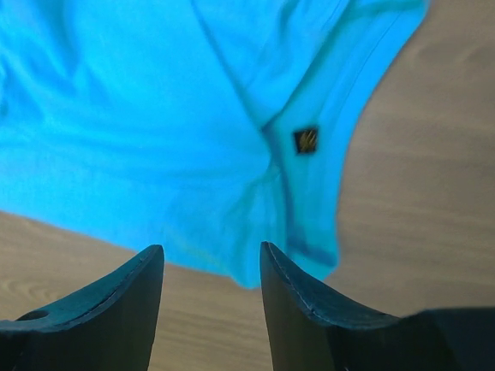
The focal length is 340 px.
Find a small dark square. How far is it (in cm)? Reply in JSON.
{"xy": [305, 137], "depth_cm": 21.4}
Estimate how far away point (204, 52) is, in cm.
21.1
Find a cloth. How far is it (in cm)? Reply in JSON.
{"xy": [132, 124], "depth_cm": 23.0}
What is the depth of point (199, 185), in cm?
23.3
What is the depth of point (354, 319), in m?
0.069
